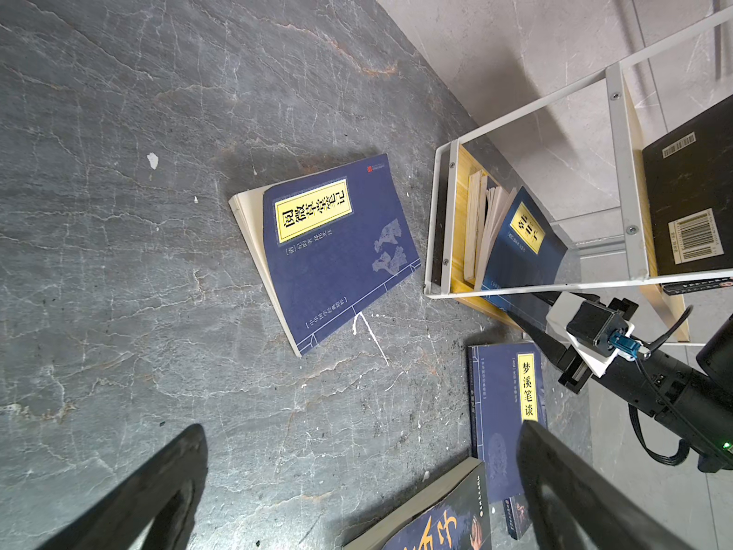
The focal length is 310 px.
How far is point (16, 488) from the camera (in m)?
0.15
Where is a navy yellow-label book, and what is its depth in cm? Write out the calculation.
Location: (341, 251)
Endpoints: (315, 174), (359, 311)
Size in pixels = √((359 − 315)² + (311 − 174)²) = 144 px
Real size ≈ 12.6 cm
Distance from the camera = focal length × real size / size in pixels = 310 × 12.6 / 144 = 27.1 cm
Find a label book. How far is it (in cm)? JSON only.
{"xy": [437, 527], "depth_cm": 32.0}
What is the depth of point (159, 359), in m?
0.20
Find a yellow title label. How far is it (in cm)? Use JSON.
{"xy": [313, 208], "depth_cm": 27.1}
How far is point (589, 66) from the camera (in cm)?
46.1
